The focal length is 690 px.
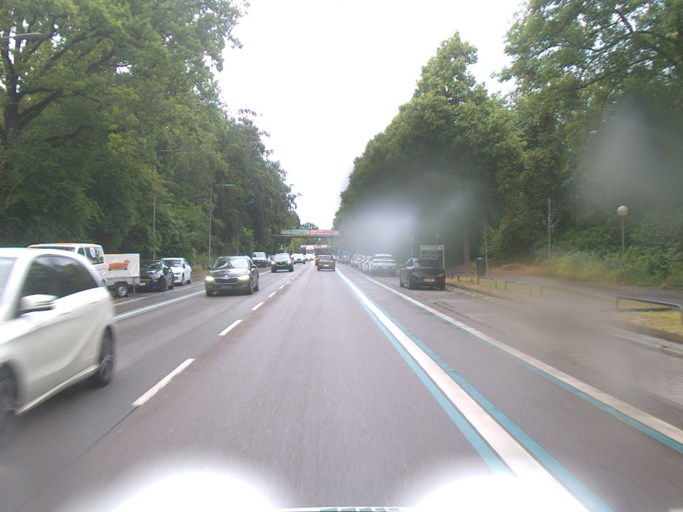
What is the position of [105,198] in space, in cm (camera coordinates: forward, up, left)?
(3715, 296, 1274)

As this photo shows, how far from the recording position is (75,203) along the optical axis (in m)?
30.2

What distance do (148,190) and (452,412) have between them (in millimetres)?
38195

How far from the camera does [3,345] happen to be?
18.5 ft

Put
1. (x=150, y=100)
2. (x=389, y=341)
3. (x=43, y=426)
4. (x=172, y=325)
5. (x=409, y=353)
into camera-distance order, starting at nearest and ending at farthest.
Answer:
(x=43, y=426)
(x=409, y=353)
(x=389, y=341)
(x=172, y=325)
(x=150, y=100)

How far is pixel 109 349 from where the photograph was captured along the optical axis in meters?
8.04

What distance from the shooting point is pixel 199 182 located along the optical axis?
66.8 meters

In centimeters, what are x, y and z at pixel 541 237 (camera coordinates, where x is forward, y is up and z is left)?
(4422, 114, -1285)

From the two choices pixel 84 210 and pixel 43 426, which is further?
pixel 84 210

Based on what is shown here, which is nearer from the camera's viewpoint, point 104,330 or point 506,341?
point 104,330

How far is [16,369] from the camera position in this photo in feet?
18.5

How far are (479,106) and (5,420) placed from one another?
30896 mm

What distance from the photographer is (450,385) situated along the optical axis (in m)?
8.29

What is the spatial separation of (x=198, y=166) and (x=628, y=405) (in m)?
60.1

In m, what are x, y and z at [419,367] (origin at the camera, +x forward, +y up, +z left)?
(9.73, -1.49, -1.11)

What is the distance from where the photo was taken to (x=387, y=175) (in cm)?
4818

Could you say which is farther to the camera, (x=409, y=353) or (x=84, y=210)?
(x=84, y=210)

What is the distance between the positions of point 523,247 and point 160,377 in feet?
140

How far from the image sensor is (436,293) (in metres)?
29.0

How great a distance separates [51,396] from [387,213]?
58.1m

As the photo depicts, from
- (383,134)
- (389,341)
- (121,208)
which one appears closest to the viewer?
(389,341)

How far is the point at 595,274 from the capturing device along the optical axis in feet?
100

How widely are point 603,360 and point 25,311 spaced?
8.09 metres
